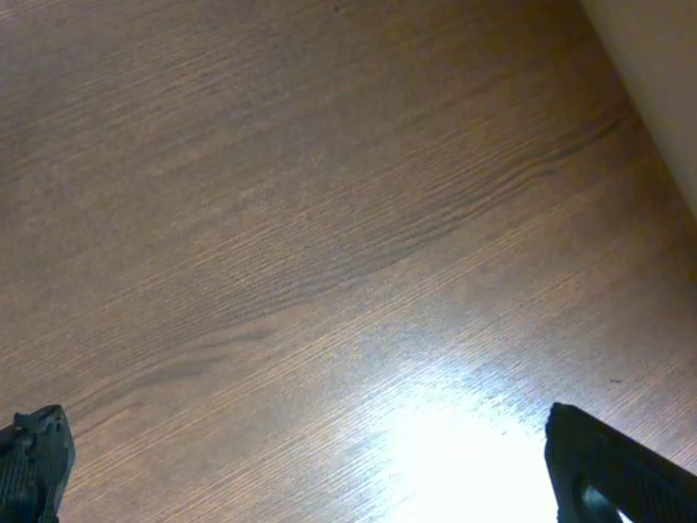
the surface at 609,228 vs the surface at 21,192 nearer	surface at 21,192
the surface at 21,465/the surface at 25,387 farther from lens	surface at 25,387
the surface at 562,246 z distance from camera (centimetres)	40.3
